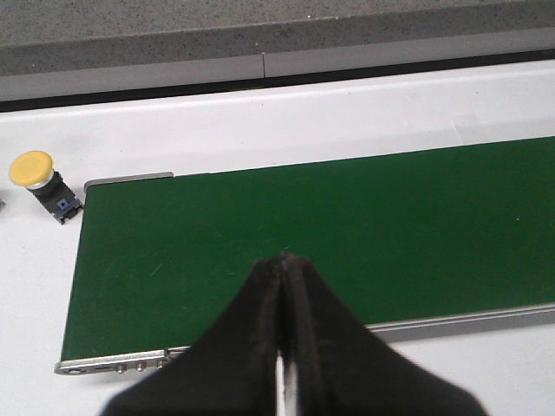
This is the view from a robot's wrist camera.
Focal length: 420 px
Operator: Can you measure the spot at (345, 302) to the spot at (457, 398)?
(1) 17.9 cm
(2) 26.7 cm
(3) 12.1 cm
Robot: (2)
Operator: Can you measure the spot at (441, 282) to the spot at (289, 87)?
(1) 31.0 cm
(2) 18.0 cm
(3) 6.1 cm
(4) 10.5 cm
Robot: (1)
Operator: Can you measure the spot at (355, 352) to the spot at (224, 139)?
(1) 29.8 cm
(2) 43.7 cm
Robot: (2)
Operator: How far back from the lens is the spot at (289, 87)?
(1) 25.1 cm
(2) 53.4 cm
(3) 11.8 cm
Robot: (2)
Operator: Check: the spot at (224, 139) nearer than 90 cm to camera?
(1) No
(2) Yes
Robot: (2)
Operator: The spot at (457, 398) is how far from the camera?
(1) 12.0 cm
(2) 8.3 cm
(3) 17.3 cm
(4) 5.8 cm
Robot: (4)
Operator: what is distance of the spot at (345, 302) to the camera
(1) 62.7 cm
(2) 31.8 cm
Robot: (2)
